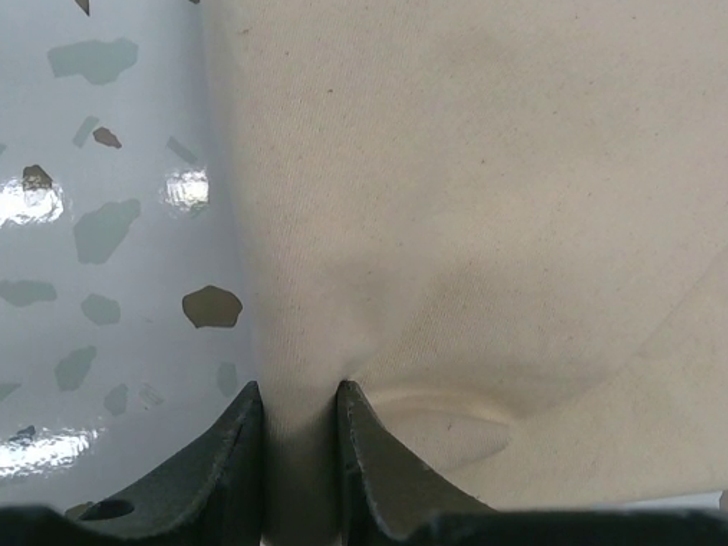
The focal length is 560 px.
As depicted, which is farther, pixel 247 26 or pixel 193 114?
pixel 193 114

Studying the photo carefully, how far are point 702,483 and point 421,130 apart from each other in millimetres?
145

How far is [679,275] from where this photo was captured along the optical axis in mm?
186

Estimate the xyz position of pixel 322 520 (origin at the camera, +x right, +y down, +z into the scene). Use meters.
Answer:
(-0.010, 0.062, 0.136)

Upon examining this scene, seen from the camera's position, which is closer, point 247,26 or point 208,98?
point 247,26

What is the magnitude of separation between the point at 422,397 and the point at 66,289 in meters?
0.112

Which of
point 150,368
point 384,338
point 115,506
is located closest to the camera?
point 115,506

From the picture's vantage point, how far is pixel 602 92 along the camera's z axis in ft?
0.604

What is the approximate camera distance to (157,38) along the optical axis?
6.95 inches

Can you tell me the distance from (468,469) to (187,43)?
0.158 m

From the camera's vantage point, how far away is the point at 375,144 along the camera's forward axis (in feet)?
0.530

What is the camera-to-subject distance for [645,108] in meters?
0.188

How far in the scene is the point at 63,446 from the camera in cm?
16.6

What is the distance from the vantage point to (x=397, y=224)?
0.160m

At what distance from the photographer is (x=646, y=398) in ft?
0.589

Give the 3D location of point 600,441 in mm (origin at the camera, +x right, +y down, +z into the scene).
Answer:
(73, 52, 174)

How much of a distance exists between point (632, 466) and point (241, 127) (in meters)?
0.156

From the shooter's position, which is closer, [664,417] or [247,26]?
[247,26]

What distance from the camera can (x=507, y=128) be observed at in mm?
175

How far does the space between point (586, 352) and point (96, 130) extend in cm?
16.4

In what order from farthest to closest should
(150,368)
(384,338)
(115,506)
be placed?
(150,368), (384,338), (115,506)

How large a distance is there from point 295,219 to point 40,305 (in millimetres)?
84

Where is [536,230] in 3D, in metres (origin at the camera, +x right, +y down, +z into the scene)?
(0.052, -0.013, 0.172)
